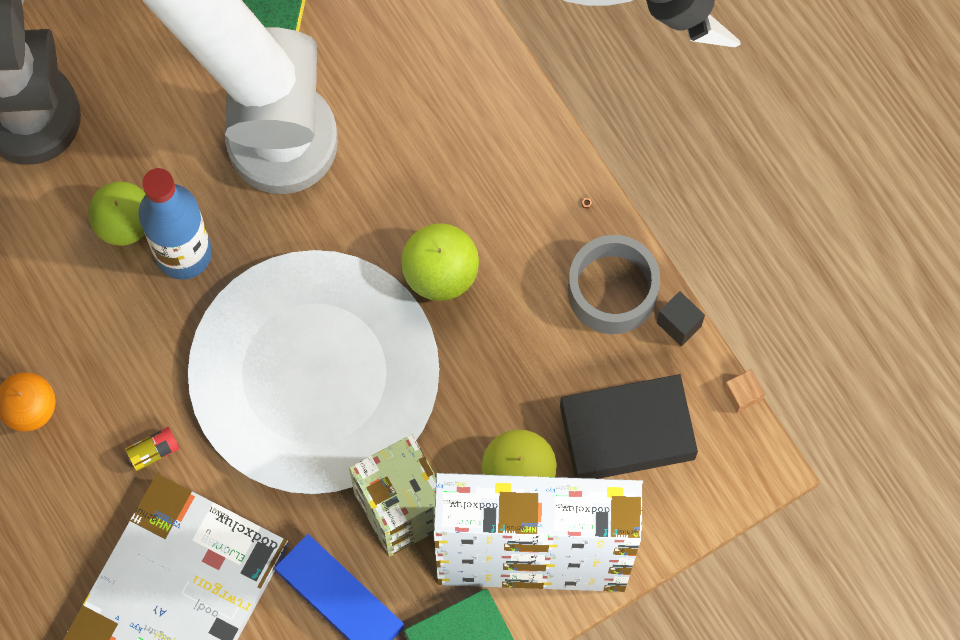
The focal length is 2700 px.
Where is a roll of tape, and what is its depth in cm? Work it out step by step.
Location: (629, 253)
Endpoints: (614, 235), (614, 333)
Size in the image = 333 - 235 = 98 px
True size ≈ 10.1 cm
Depth = focal length × true size / size in the image = 2700 × 10.1 / 98 = 278.3 cm
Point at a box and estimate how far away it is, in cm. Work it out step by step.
Location: (628, 428)
Endpoints: (567, 440), (689, 416)
Size in the image = √((689 - 567)² + (440 - 416)²) = 124 px
True size ≈ 12.6 cm
Depth = focal length × true size / size in the image = 2700 × 12.6 / 124 = 274.4 cm
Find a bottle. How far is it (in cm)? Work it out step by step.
Location: (173, 226)
Endpoints: (145, 233), (200, 213)
Size in the image = √((200 - 145)² + (233 - 213)²) = 59 px
True size ≈ 5.8 cm
Depth = focal length × true size / size in the image = 2700 × 5.8 / 59 = 265.4 cm
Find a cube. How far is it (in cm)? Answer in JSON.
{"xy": [744, 391], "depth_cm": 275.3}
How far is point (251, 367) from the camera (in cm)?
278.6
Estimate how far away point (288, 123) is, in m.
2.653
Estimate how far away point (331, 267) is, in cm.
280.6
